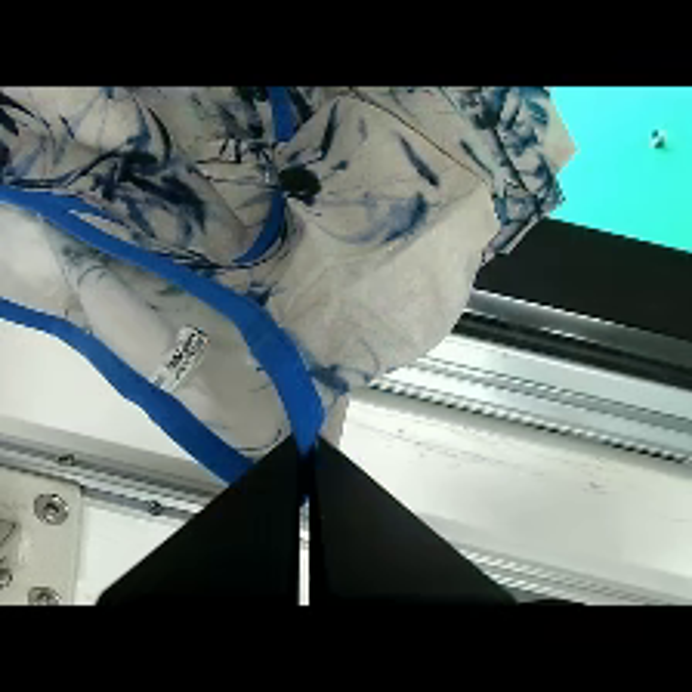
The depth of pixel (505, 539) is 0.389m.
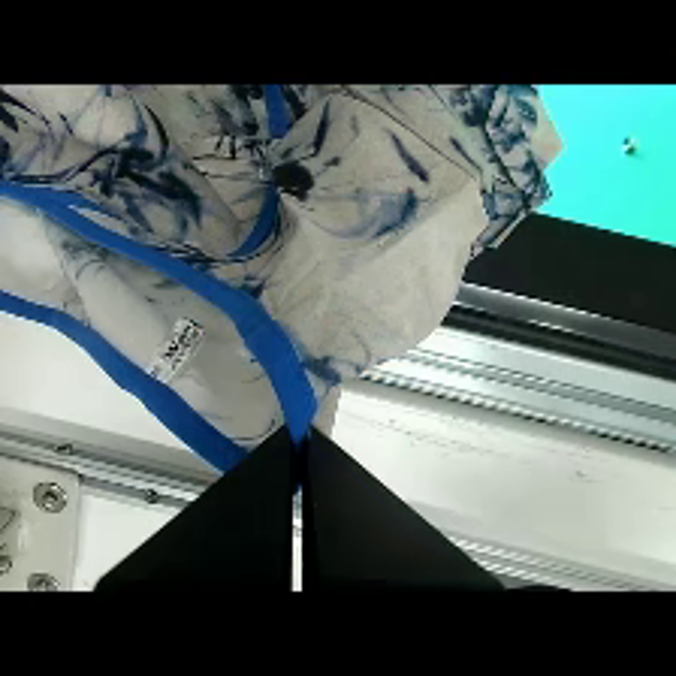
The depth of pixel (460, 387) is 0.358m.
